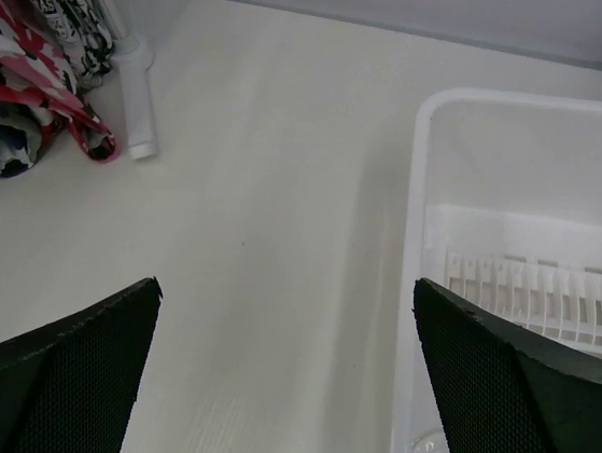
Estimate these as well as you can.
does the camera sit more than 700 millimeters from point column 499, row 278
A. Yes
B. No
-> B
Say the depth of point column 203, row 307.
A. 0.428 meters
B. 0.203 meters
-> A
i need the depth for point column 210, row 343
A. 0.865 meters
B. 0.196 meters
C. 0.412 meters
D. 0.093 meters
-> C
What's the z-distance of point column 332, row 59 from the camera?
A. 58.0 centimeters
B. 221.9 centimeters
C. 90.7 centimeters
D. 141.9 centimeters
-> A
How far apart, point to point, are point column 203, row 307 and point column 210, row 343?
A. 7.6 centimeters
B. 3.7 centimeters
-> B
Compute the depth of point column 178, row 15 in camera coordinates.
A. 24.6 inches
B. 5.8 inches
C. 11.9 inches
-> A
